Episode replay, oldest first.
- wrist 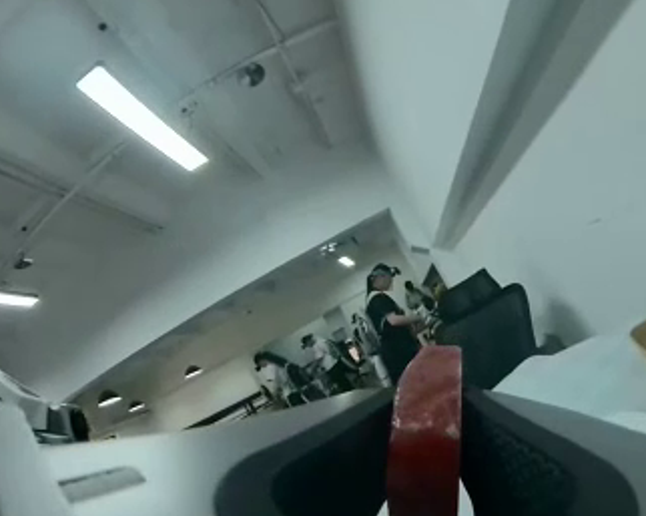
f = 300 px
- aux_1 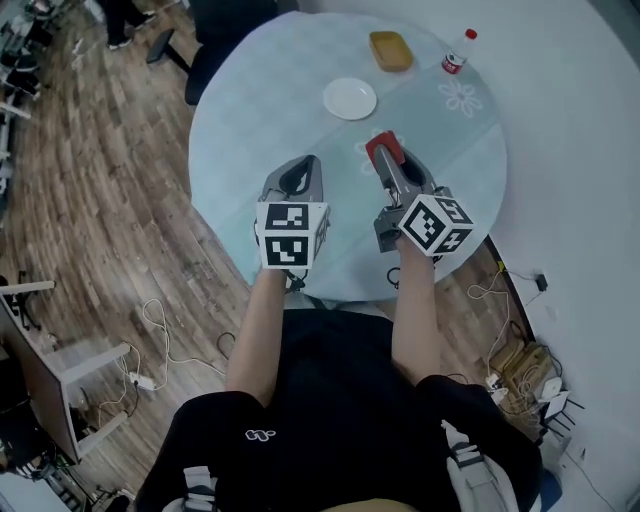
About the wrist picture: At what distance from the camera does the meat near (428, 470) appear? 0.068 m
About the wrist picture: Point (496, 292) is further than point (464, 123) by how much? 0.302 m
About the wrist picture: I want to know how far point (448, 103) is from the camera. 0.981 m
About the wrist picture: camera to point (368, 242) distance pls 4.834 m
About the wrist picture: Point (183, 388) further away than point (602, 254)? Yes
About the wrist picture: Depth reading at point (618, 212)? 0.550 m
